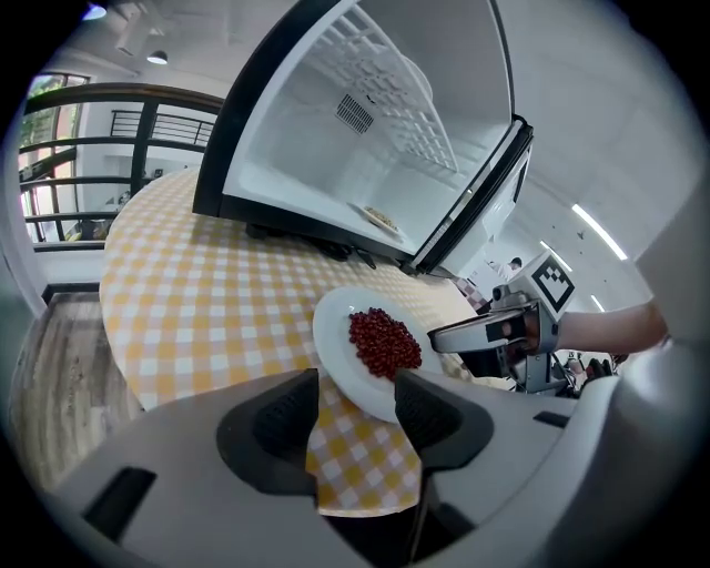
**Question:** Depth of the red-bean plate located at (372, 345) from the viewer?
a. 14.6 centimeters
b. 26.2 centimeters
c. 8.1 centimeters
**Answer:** a

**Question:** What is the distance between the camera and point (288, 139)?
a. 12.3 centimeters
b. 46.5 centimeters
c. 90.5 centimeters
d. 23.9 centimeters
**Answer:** d

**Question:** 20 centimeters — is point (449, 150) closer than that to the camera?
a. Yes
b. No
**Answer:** b

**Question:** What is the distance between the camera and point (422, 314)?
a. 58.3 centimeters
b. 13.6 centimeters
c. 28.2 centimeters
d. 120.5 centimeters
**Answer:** c

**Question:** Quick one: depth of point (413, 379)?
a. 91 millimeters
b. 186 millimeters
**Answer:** a

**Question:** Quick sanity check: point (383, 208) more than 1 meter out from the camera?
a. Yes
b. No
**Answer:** b

